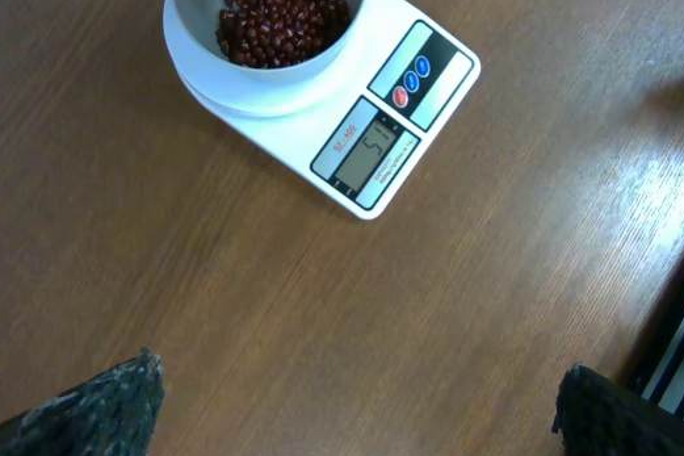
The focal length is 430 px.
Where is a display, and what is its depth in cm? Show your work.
Location: (373, 146)
Edge pixels: (345, 184), (386, 127)
Size in pixels = √((386 − 345)² + (184 − 127)²) = 70 px
Real size ≈ 5.2 cm
Distance = focal length × real size / size in pixels = 430 × 5.2 / 70 = 31.9 cm
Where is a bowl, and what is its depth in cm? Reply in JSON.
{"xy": [201, 22], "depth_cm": 28.1}
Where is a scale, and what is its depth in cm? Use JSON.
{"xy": [349, 122], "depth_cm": 31.4}
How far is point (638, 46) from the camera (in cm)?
34.3
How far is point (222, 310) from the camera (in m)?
0.323
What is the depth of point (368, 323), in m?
0.323
